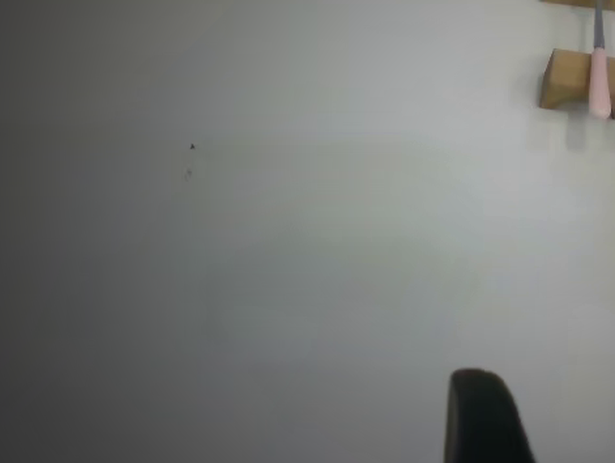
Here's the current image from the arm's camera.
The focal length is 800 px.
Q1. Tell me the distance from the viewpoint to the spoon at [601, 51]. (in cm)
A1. 54.4 centimetres.

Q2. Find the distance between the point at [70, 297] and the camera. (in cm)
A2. 52.4 centimetres.

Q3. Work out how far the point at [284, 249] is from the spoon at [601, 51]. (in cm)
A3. 25.3 centimetres.

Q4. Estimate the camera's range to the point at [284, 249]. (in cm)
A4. 53.2 centimetres.

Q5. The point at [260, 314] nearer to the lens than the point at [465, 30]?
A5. Yep.

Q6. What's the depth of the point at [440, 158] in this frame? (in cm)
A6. 55.7 centimetres.

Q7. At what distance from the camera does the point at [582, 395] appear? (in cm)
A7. 47.9 centimetres.

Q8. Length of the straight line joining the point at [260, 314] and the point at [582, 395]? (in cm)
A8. 20.3 centimetres.

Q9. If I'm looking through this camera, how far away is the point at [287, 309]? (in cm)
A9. 51.3 centimetres.

